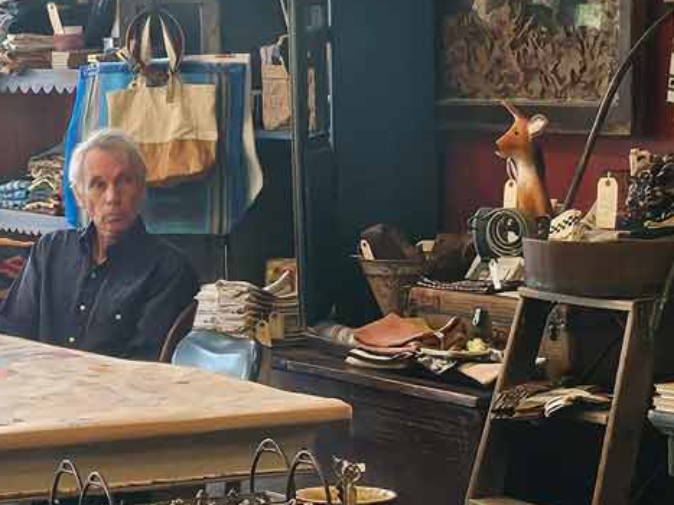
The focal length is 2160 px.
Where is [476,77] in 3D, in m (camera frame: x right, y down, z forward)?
(0.40, -0.50, 6.20)

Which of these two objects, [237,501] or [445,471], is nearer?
[237,501]

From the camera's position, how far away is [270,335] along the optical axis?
6.16m

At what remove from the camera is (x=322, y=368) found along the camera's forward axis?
579 centimetres

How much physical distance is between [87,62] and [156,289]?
1.60 m

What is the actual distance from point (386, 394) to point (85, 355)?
0.78 metres

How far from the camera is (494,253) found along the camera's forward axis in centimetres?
564

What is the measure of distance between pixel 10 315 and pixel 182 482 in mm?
1863

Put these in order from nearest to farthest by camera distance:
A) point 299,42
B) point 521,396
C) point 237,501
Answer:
point 237,501 → point 521,396 → point 299,42

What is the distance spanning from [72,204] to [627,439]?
2.81m

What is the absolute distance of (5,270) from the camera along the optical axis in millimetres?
6462

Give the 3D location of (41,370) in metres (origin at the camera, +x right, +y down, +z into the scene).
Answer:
(-0.71, 0.28, 5.18)

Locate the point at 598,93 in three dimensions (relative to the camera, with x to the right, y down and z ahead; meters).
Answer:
(0.68, -0.42, 5.75)

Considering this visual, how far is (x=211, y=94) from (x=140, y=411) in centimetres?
219

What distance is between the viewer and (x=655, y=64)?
561cm

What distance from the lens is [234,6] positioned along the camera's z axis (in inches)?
262

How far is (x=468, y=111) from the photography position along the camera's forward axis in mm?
6224

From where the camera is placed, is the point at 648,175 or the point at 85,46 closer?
the point at 648,175

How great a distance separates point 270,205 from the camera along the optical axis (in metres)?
6.57

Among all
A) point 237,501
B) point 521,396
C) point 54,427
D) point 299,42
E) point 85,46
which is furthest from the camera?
point 85,46

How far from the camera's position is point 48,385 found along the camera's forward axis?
491 centimetres

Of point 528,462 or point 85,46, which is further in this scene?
point 85,46

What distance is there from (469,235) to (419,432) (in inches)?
31.3
